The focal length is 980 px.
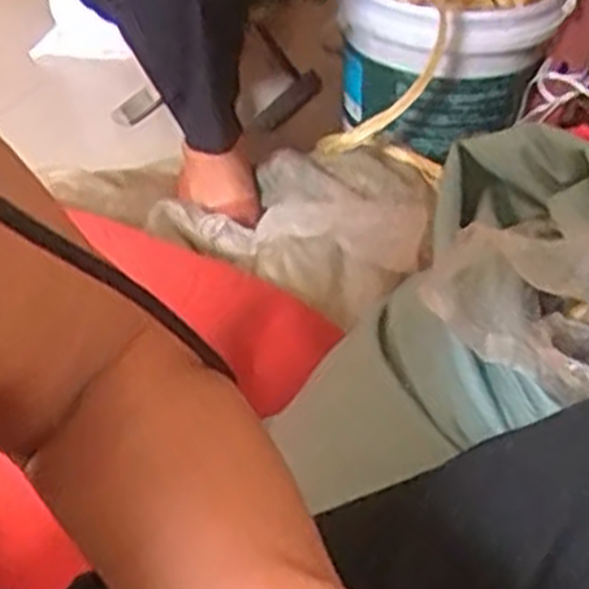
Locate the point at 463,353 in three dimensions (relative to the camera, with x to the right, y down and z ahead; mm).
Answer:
(89, 31, 512)

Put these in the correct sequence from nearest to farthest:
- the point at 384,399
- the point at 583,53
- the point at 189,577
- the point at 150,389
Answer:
the point at 189,577, the point at 150,389, the point at 384,399, the point at 583,53

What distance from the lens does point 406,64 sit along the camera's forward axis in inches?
43.20

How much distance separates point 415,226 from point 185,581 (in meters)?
0.68

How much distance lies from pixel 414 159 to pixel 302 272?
0.738 feet

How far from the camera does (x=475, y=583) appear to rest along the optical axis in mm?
406

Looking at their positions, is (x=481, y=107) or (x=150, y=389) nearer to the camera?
(x=150, y=389)

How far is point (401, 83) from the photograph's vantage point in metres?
1.13

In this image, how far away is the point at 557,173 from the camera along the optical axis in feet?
1.76

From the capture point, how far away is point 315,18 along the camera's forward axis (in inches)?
67.28

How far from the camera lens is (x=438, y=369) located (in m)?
0.55

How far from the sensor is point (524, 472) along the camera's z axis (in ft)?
1.35

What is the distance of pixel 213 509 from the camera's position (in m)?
0.31

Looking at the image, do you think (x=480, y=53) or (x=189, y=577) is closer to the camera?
(x=189, y=577)

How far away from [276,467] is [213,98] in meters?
0.69

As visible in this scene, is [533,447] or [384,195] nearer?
[533,447]

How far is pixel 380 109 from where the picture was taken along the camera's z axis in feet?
3.77

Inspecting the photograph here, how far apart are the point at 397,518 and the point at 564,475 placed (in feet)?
0.24

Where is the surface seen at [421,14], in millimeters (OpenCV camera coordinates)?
(140, -307, 1073)

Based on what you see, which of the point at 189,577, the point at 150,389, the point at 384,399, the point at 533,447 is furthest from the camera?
the point at 384,399

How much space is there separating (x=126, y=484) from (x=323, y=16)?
148.1 cm

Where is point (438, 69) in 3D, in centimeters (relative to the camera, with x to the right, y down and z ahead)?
(16.5, -25.6, 111.5)

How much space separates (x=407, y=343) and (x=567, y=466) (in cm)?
20.2
